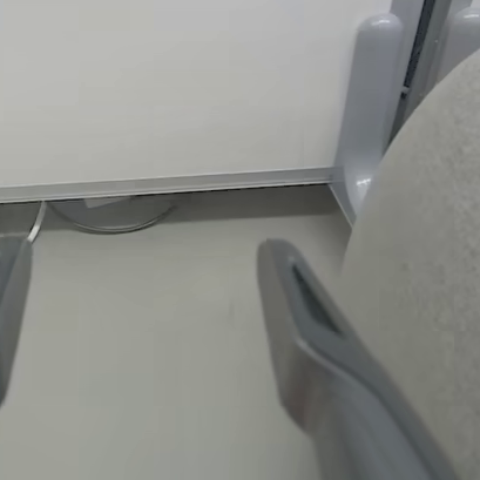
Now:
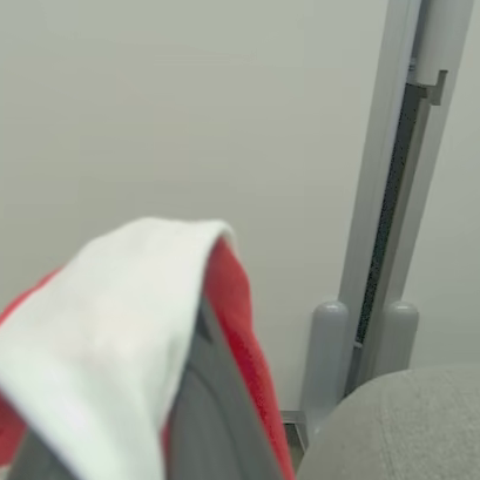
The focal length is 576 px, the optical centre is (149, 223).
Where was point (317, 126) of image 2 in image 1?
out of view
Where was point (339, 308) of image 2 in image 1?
[392, 22]
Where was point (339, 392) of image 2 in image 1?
[386, 138]
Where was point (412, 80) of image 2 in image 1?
out of view
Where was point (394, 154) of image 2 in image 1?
out of view
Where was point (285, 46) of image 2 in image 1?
out of view
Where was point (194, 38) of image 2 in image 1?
out of view
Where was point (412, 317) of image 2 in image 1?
out of view
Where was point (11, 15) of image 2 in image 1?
out of view
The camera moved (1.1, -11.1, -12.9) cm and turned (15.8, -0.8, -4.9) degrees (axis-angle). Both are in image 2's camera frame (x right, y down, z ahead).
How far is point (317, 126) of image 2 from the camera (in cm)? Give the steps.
Match in image 1: out of view, so can't triangulate
Depth ~ 56.9 cm
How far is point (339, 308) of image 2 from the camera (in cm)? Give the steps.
Match in image 1: (392, 22)
Lens distortion: small
Without the rotation = (392, 22) rotated by (-15.8, 0.8, 4.9) degrees = (398, 208)
Parallax in y = 208 - 308 = -100 px
Pixels from centre = 208 - 223 = -15 px
Depth = (focal length * move down - pixels from centre * move ahead) / parallax = (576 * (-11.1) - (-15) * (-12.9)) / (-100) = (-6393.6 - 193.5) / (-100) = -6587.1 / (-100) = 65.9 cm
